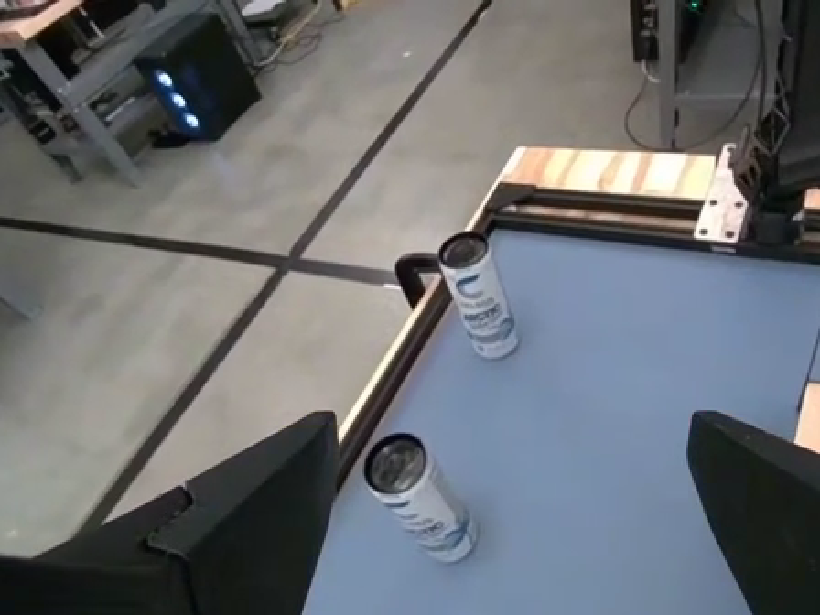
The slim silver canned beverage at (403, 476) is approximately 4.7cm in width.
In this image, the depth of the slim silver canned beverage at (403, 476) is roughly 46.9cm.
